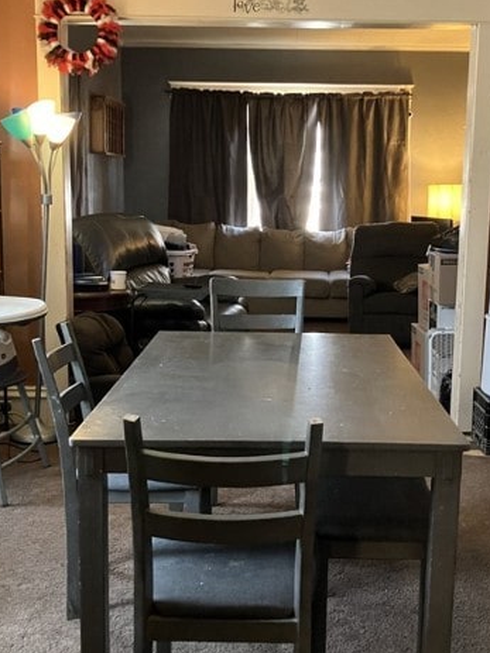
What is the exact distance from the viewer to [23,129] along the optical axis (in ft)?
13.8

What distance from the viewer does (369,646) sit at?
252 centimetres

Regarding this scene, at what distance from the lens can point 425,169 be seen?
28.1ft

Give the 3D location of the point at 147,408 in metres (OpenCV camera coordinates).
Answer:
(-0.25, 0.21, 2.25)

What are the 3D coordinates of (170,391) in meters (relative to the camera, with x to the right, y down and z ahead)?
(-0.21, 0.18, 2.44)

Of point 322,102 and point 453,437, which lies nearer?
point 453,437

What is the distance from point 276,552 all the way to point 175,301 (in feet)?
10.2

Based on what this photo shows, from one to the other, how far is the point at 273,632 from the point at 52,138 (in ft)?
9.94

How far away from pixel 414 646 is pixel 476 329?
7.61 ft

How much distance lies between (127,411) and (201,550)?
0.40 metres

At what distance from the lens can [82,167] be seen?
721 cm

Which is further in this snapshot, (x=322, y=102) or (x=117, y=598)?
(x=322, y=102)

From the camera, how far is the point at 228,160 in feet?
28.4

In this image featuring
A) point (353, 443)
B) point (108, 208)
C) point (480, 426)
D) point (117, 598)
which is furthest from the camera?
point (108, 208)

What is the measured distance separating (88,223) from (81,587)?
12.7 feet

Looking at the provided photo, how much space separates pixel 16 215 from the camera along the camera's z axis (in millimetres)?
4692

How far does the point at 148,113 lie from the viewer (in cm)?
872

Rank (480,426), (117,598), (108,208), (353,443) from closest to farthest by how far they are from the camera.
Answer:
(353,443) → (117,598) → (480,426) → (108,208)

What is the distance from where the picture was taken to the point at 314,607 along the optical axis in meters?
2.25

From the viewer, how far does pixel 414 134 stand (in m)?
8.49

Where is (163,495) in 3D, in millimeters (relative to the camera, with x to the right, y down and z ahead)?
(-239, 496, 2563)

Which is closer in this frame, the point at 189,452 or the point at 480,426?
the point at 189,452

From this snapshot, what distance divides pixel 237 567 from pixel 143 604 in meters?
0.26
